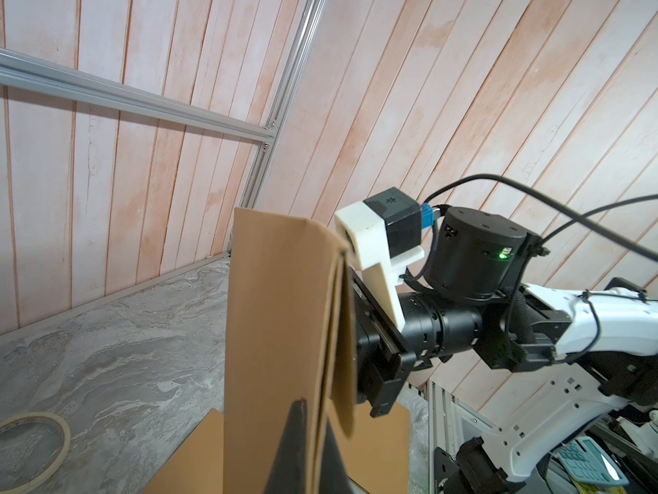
Give me the direct distance from the tape roll at pixel (17, 449) to the spot at pixel (33, 401).
(a) 6 cm
(b) 9 cm
Answer: a
Estimate the true distance between the spot at pixel (379, 471) and the spot at pixel (484, 391).
(a) 13 cm
(b) 44 cm
(c) 7 cm
(d) 24 cm
Answer: b
How far away does the tape roll at pixel (17, 449) sit from the point where this was shot?
(a) 14 cm
(b) 7 cm
(c) 30 cm
Answer: c
If I'm looking through this camera, how far away is the spot at pixel (106, 207)?
(a) 48 cm
(b) 94 cm
(c) 24 cm
Answer: a
What's the camera's distance to the spot at pixel (33, 401)?
(a) 51 cm
(b) 76 cm
(c) 34 cm
(d) 23 cm
Answer: c
How far is the spot at pixel (218, 130) located from the spot at pixel (184, 232)?
(a) 13 cm
(b) 100 cm
(c) 26 cm
(d) 51 cm
Answer: c
Less than 100 cm between the lens and the spot at pixel (484, 391)?
(a) Yes
(b) No
Answer: a
what is distance of the spot at pixel (184, 232) to the camera
(a) 69 cm
(b) 44 cm
Answer: a
